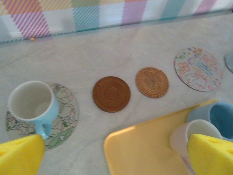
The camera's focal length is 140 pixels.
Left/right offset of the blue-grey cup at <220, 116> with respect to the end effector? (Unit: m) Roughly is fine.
0.29 m right
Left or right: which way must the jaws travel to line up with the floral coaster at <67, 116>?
left
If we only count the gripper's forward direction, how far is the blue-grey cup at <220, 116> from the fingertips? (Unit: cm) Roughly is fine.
25 cm
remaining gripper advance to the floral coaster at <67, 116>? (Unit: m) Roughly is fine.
0.24 m
